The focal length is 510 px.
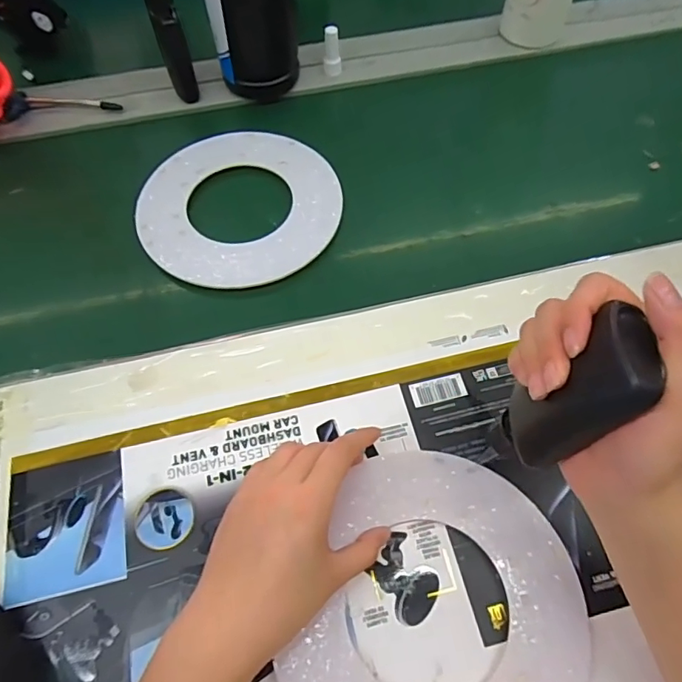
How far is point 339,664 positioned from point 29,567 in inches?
8.56

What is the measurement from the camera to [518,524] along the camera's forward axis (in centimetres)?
34.6

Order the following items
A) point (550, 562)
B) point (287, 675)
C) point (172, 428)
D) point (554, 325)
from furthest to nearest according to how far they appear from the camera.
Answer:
point (172, 428), point (550, 562), point (287, 675), point (554, 325)

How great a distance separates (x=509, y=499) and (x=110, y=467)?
286mm

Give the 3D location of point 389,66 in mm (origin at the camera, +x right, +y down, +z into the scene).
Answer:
(55, -314, 584)

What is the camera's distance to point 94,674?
1.039ft

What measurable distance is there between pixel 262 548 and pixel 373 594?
99 mm

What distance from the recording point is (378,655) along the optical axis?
0.317m

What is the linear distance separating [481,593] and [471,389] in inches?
5.66

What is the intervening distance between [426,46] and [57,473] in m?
0.583

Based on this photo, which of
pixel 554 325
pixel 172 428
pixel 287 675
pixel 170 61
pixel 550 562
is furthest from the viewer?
pixel 170 61

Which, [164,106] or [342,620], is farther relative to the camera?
[164,106]

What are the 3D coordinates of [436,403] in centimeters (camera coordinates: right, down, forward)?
(7.4, 4.9, 39.8)

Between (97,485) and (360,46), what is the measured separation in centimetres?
54.1

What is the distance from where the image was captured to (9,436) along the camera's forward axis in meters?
0.388

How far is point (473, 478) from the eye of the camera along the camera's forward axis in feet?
1.181

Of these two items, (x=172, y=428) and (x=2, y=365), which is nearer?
(x=172, y=428)

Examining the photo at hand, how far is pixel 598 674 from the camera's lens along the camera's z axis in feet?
1.007

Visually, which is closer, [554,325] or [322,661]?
[554,325]

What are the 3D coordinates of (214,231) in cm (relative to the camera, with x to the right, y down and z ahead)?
(-12.0, -10.3, 48.2)

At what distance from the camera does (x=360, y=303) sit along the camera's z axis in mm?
512

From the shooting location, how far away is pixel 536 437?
0.884 feet

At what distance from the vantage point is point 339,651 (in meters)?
0.315
